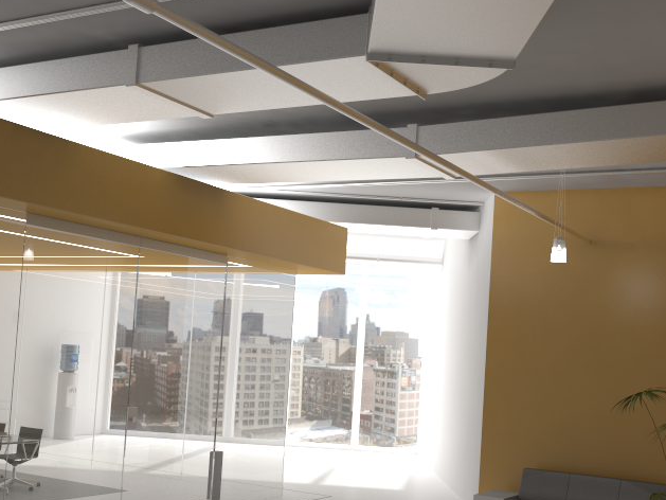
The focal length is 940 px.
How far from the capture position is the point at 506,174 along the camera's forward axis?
39.6 feet

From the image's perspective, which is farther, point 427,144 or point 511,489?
point 511,489

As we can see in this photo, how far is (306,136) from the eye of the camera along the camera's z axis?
9755mm

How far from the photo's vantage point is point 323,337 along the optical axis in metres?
21.1

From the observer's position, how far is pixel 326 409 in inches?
824

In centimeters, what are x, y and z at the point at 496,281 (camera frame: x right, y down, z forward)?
(227, 44, 1314)

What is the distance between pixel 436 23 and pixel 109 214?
16.1 ft

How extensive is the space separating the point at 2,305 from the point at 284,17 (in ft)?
13.6

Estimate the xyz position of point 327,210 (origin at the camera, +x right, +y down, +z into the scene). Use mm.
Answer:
(-84, -602, 14448)

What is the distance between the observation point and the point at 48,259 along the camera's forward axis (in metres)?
9.57

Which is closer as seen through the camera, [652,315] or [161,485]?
[161,485]

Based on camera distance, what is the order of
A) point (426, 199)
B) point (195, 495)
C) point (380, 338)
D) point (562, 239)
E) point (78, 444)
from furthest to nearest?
point (380, 338) > point (426, 199) > point (195, 495) > point (562, 239) > point (78, 444)

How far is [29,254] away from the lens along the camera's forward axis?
368 inches

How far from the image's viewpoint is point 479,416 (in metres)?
13.2

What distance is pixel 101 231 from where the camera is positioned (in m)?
10.2

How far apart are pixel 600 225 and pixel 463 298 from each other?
3.53m

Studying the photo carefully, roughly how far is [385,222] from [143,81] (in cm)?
737

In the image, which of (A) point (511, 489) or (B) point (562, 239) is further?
(A) point (511, 489)

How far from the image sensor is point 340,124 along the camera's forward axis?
32.9ft

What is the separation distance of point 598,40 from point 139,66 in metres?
3.53

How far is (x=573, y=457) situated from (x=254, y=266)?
4944 millimetres

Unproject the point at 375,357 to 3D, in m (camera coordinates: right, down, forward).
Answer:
(0.95, 2.42, 21.07)

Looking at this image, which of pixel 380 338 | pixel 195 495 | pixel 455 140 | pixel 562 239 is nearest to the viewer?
pixel 455 140
